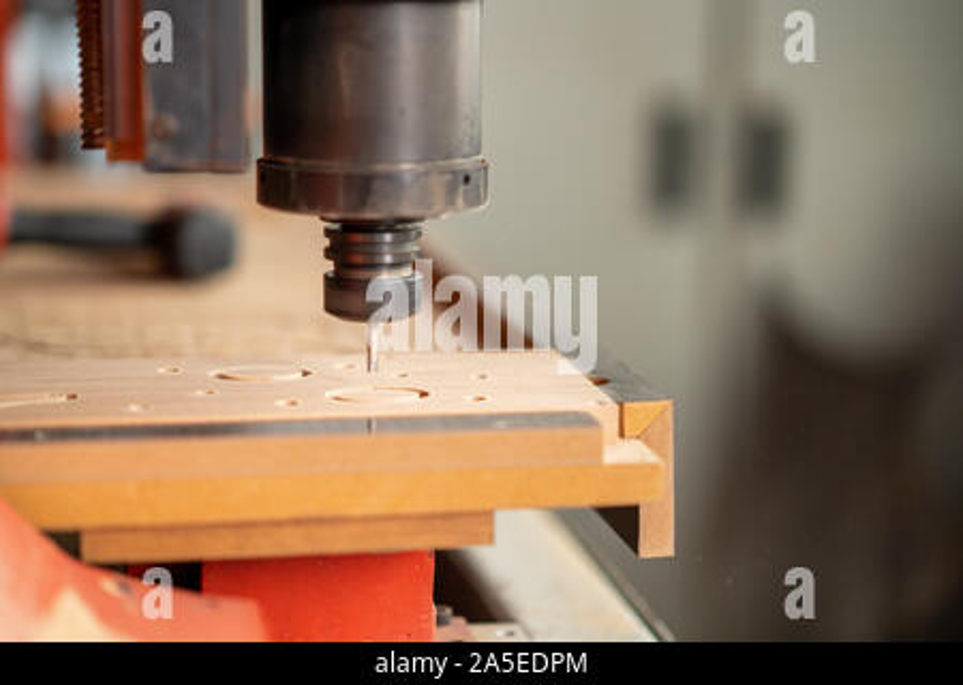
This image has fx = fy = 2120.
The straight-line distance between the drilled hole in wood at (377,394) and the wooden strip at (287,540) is nine centimetres.
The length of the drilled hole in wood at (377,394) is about four centimetres.
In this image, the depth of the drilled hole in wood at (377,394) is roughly seventy-seven centimetres.
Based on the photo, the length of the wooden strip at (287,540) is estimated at fourteen centimetres.
